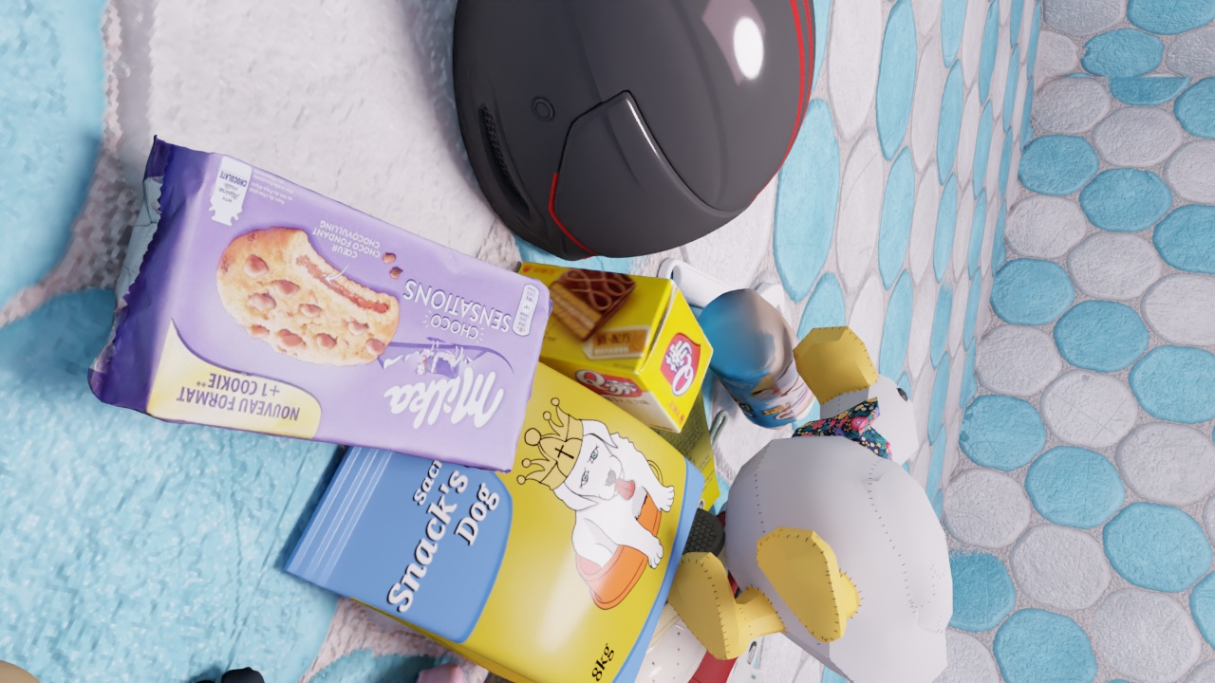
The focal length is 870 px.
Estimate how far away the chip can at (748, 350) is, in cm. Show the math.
Edge pixels: (735, 289), (775, 427)
True size across the view ~ 12.7 cm
Apparent size = sqrt((775 - 735)**2 + (427 - 289)**2) = 144 px
Distance from the camera = focal length * true size / apparent size = 870 * 12.7 / 144 = 76.7 cm
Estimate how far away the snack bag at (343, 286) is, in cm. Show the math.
Edge pixels: (123, 268), (534, 382)
True size across the view ~ 18.1 cm
Apparent size = sqrt((534 - 123)**2 + (382 - 268)**2) = 427 px
Distance from the camera = focal length * true size / apparent size = 870 * 18.1 / 427 = 36.9 cm
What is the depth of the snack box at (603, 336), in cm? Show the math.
Edge pixels: (518, 268), (703, 380)
True size across the view ~ 13.0 cm
Apparent size = sqrt((703 - 518)**2 + (380 - 268)**2) = 216 px
Distance from the camera = focal length * true size / apparent size = 870 * 13.0 / 216 = 52.4 cm
